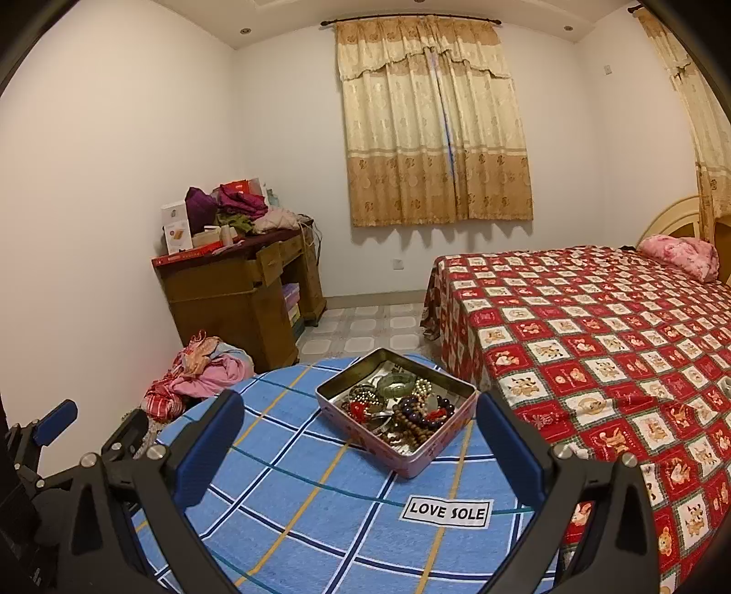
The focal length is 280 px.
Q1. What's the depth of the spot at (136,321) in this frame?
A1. Approximately 1052 millimeters.

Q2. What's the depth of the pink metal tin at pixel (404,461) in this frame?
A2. Approximately 283 millimeters.

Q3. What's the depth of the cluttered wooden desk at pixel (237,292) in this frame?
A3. Approximately 1227 millimeters.

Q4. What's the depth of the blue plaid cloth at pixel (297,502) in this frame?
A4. Approximately 275 millimeters.

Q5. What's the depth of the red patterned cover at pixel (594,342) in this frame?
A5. Approximately 454 millimeters.

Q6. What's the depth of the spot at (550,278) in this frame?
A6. Approximately 884 millimeters.

